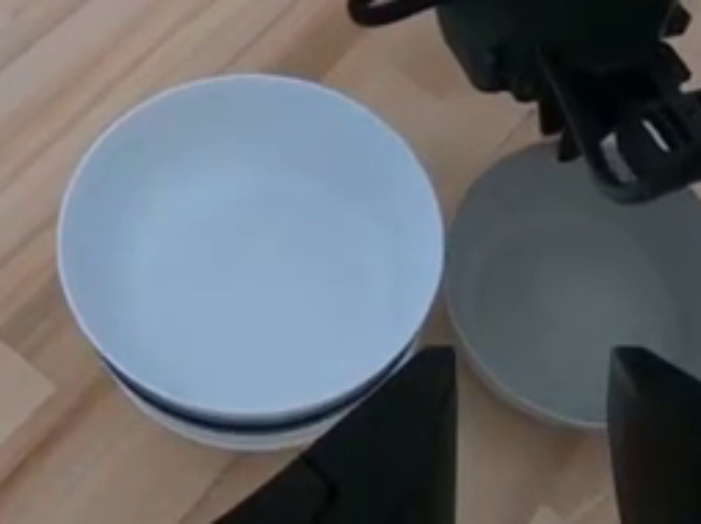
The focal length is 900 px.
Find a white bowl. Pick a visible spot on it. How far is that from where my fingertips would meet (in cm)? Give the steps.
Where the fingertips would meet: pixel (544, 396), depth ≈ 11.0 cm
White bowl: pixel (249, 227), depth ≈ 40.3 cm
Forward = object depth − fingertip depth = 40.3 − 11.0 = 29.3 cm
Right of the fingertips ≈ -10.6 cm
Down from the fingertips ≈ -2.5 cm
Straight-line distance = √(forward² + right² + down²) = √(29.3² + (-10.6)² + (-2.5)²) = 31.3 cm
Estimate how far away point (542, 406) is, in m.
0.47
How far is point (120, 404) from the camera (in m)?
0.46
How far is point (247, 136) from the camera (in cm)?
40.4
